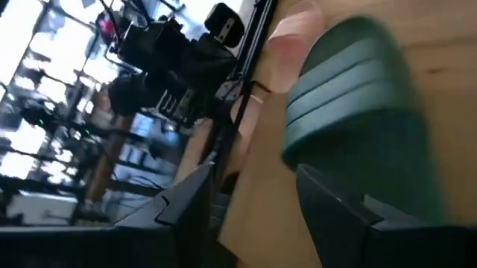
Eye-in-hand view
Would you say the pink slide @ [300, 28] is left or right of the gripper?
Right, no doubt.
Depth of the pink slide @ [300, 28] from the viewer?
Around 45.2 centimetres.
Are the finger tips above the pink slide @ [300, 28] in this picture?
No.
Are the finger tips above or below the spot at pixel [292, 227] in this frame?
In the frame, the finger tips are above the spot at pixel [292, 227].
